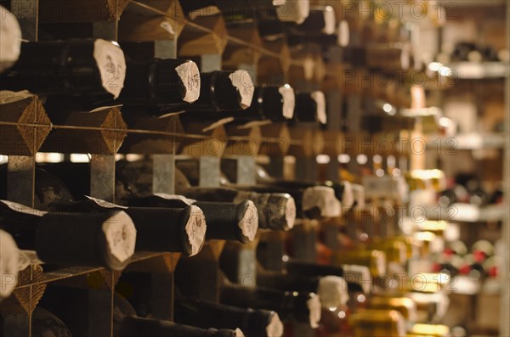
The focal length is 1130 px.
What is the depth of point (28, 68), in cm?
61.8
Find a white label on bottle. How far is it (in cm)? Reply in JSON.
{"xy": [110, 65], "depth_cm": 61.5}
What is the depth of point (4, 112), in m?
0.643
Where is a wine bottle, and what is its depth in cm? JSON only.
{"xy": [155, 224], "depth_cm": 65.7}
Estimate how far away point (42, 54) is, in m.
0.612
